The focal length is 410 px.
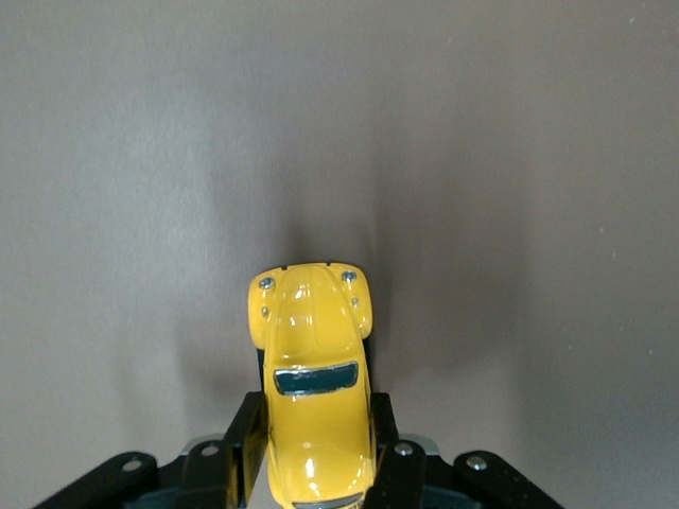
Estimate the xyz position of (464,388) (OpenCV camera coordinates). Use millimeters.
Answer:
(55, 59, 185)

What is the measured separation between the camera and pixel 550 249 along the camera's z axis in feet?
0.600

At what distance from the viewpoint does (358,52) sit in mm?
163

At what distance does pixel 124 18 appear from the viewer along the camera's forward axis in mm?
151

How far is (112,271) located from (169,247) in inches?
0.93

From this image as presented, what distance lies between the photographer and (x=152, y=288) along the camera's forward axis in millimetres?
163

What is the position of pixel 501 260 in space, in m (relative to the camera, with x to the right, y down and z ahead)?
(0.070, 0.001, 0.181)

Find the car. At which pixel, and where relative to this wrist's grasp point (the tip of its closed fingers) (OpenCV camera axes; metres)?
(316, 393), offset (0.001, -0.016, -0.023)

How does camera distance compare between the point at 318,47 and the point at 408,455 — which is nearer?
the point at 408,455

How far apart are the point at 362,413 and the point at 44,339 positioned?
12.7 cm

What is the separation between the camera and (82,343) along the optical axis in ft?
0.531

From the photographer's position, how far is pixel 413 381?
0.182 m

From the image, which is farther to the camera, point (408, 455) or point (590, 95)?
point (590, 95)

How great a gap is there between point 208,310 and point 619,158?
191 millimetres

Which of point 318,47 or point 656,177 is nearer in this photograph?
point 318,47

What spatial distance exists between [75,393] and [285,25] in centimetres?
16.8

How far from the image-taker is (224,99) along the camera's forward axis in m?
0.159

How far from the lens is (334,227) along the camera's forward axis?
17.0 cm
